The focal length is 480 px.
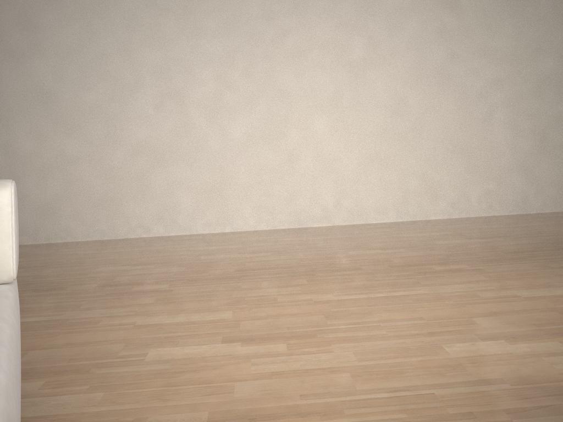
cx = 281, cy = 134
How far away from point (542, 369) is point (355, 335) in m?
0.54

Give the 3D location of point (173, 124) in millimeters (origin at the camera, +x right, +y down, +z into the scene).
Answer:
(-916, -81, 4082)

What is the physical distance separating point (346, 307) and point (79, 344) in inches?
38.1

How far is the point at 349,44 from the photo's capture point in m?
4.20

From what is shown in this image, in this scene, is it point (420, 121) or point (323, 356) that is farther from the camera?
point (420, 121)

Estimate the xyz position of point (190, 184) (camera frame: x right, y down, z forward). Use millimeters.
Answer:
(-768, 425, 4062)

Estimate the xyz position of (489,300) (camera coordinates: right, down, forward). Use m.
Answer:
(0.81, 0.65, 1.87)

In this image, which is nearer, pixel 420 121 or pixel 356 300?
pixel 356 300

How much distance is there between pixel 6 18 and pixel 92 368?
11.7ft

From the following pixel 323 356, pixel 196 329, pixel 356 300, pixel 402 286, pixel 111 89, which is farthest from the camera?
pixel 111 89

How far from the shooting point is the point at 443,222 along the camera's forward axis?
397 centimetres

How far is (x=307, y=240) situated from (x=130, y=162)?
166cm

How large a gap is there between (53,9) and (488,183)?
403 centimetres

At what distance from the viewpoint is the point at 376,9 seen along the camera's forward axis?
13.9 feet

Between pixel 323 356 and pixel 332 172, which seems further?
pixel 332 172

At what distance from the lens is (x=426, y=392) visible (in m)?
1.19

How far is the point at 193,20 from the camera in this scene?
163 inches

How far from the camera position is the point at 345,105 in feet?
13.7

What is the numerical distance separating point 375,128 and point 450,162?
724mm

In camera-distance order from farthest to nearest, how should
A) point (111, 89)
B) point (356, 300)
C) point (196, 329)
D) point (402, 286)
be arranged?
point (111, 89) → point (402, 286) → point (356, 300) → point (196, 329)

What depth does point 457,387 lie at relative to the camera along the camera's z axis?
120 centimetres

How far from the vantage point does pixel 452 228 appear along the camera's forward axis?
3636 mm

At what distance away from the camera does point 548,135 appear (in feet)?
14.0
